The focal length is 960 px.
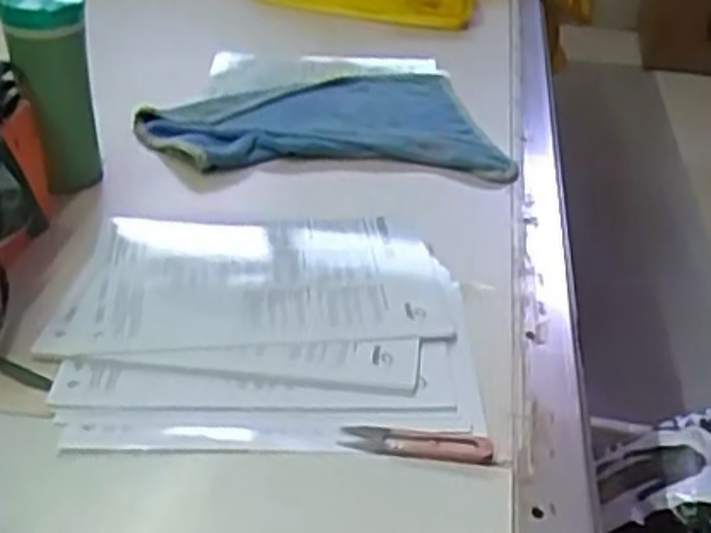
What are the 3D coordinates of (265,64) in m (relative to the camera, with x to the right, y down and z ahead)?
(-0.106, -0.240, 1.135)

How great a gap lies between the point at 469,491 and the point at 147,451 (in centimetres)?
21.0

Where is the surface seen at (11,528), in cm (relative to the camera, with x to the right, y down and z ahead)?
(-20.2, 15.3, 57.4)

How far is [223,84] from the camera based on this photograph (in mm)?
1112

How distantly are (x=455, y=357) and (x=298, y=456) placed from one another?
0.149 meters

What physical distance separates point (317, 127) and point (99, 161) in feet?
0.738

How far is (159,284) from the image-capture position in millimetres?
780

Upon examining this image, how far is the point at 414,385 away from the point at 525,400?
0.264 ft

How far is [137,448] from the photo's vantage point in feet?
2.086

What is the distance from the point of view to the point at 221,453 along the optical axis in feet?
2.083

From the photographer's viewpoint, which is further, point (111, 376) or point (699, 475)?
point (699, 475)

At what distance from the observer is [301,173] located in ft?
3.218

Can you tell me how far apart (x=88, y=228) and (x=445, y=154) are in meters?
0.367

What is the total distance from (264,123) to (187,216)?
5.08 inches

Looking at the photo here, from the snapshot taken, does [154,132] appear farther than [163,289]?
Yes

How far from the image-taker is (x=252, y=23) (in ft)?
4.434

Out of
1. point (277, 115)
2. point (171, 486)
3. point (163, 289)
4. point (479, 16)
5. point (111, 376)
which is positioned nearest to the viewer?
point (171, 486)

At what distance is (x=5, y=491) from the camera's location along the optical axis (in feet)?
1.953

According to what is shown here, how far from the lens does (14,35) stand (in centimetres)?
84.2

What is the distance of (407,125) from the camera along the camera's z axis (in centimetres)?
105.6

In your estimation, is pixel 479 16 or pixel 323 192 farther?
pixel 479 16

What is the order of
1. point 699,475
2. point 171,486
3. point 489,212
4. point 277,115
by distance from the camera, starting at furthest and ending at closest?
point 699,475 > point 277,115 > point 489,212 > point 171,486

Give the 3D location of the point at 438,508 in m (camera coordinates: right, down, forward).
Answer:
(0.052, 0.152, 0.610)
